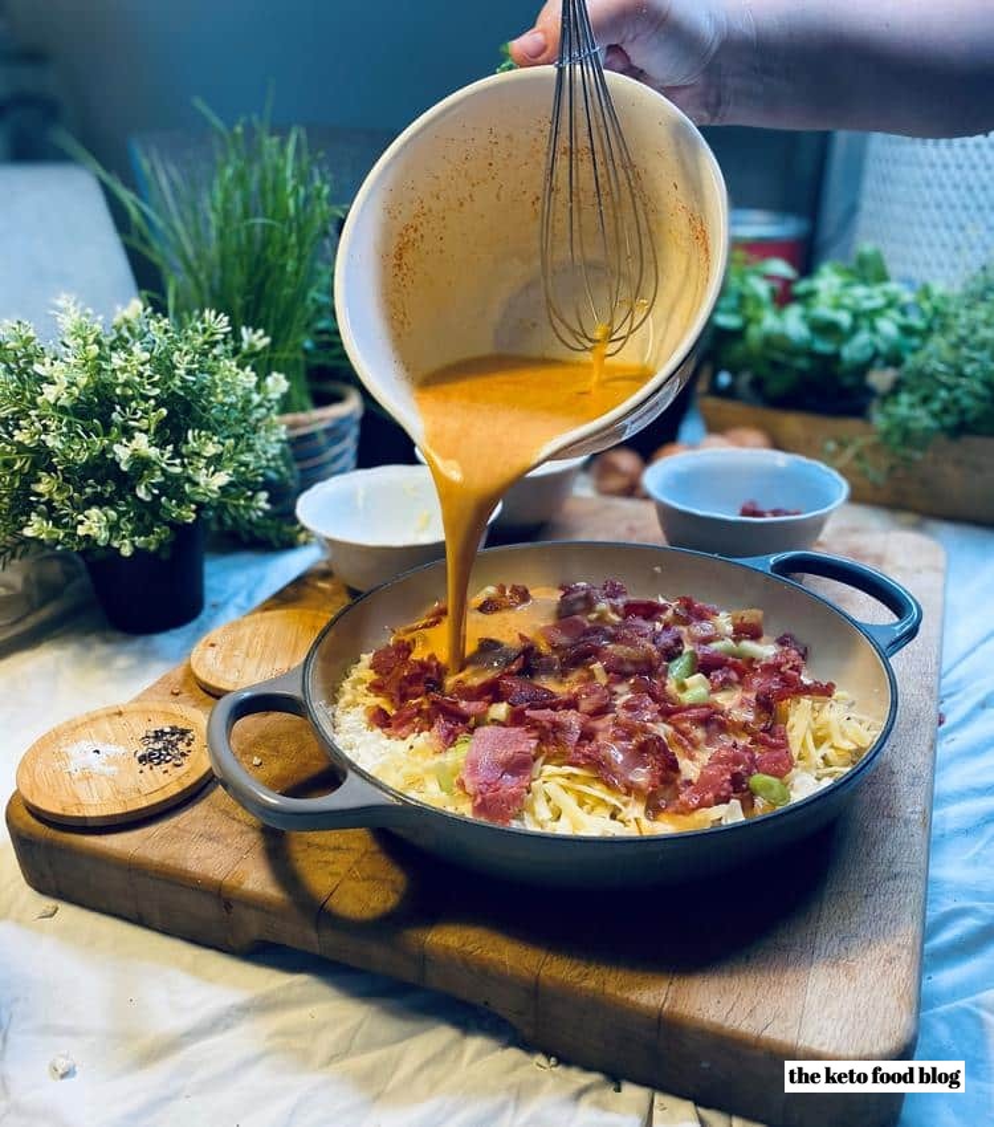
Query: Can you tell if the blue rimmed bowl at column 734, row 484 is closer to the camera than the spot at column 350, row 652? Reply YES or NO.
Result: NO.
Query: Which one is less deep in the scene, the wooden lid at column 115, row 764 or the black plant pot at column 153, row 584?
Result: The wooden lid.
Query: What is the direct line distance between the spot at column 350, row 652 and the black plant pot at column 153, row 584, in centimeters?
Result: 16.2 cm.
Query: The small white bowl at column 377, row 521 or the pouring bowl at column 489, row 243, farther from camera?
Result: The small white bowl.
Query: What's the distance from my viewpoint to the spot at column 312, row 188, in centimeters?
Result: 101.4 cm.
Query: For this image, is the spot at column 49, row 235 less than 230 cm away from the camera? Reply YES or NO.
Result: YES.
